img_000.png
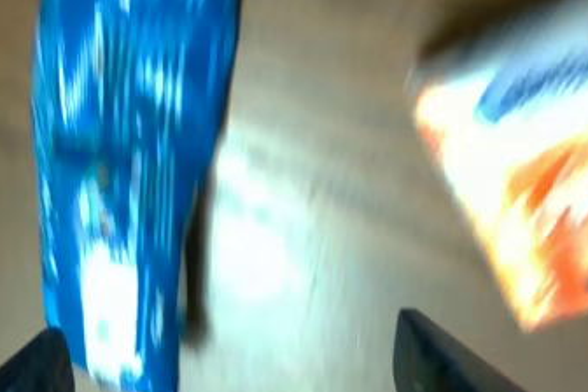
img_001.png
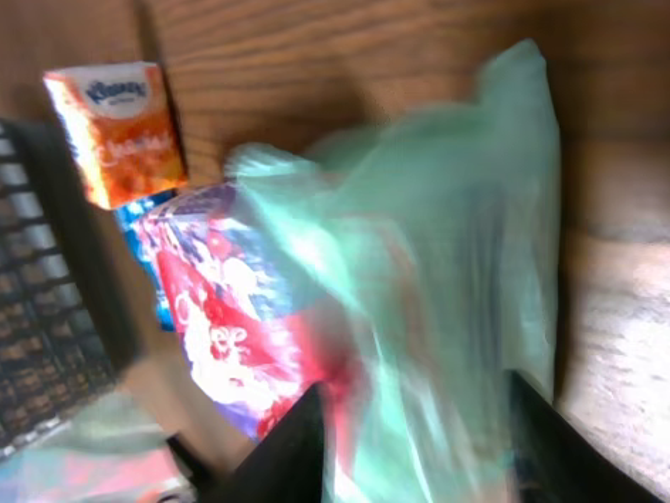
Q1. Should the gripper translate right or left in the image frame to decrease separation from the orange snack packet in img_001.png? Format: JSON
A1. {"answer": "left"}

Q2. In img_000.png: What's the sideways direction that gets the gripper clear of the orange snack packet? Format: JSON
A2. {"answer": "left"}

